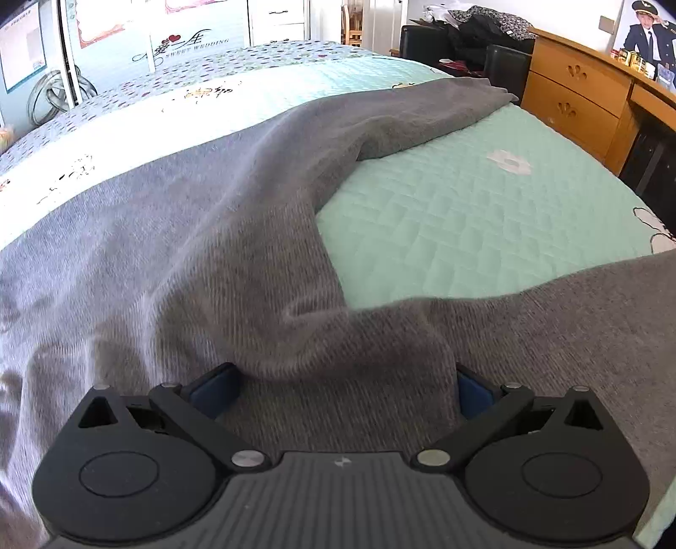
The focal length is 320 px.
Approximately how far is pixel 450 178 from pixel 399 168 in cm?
4.6

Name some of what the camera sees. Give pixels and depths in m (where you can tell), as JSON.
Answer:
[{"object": "grey knitted garment", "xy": [178, 262]}, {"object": "orange wooden dresser", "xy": [579, 101], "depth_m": 0.714}, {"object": "mint-green quilted bedspread", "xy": [486, 211], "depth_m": 0.228}]

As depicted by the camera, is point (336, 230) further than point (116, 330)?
Yes

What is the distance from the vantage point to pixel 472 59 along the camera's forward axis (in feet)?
3.74

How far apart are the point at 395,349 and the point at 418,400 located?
0.02m

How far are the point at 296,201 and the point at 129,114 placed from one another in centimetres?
60.8

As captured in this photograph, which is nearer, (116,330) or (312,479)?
(312,479)

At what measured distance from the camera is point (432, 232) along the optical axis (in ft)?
0.68

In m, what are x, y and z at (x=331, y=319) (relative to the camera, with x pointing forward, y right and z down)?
(0.137, -0.005, 0.012)

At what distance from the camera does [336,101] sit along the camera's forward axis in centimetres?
33.5

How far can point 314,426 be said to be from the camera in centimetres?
11.3

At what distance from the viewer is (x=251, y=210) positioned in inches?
7.40

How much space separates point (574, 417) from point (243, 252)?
0.17 m

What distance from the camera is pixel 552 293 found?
16.5 cm

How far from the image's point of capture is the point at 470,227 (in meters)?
0.21

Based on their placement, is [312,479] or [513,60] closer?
[312,479]

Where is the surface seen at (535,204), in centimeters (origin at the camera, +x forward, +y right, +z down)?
(24.3, 17.4, -8.1)

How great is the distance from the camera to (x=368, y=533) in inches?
1.68
